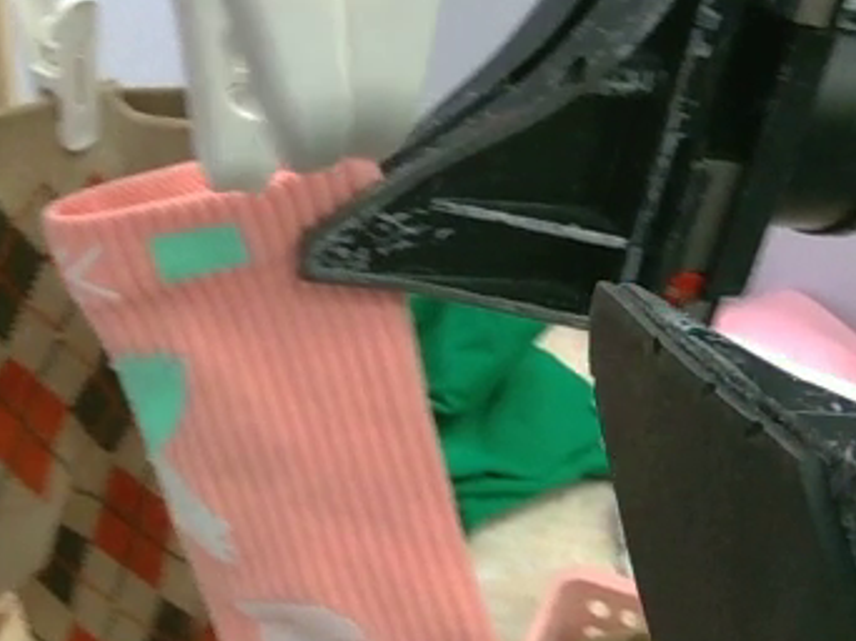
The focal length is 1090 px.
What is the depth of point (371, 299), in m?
0.278
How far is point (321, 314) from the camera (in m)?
0.280
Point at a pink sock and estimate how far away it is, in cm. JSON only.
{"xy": [266, 361], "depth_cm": 28.5}
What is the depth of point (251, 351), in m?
0.285
